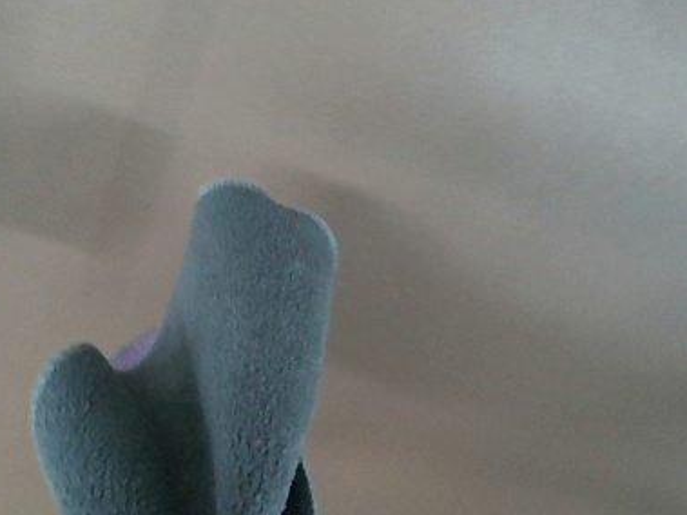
Query: Given 5.6 inches, is the towel near (x=216, y=385) nearer the camera than that? Return a boolean.
Result: false
Query: Of pixel (x=301, y=71) and pixel (x=328, y=385), which sits deeper in the scene?
Result: pixel (x=328, y=385)
Query: Using depth, how far is pixel (x=328, y=385) from the towel near (x=216, y=385)? Round it. Say it as you would aloud.
Result: thirteen inches
Query: How far off is pixel (x=301, y=71) from pixel (x=450, y=187)? Round it. Say it as you would aloud.
Result: five inches
Query: How much distance separates the camera from pixel (x=67, y=180)? Round it. Say it as you would aloud.
Result: seventeen inches
Query: Let me know the depth of pixel (x=82, y=196). Round it. Say it as you would aloud.
Result: seventeen inches
Query: Identify whichever of pixel (x=397, y=369) and pixel (x=154, y=118) lies farther from the camera.
Result: pixel (x=397, y=369)
Query: How far does pixel (x=450, y=187) lie from the point of view of this shot? Round it. Say it as you would aloud.
Result: nineteen inches
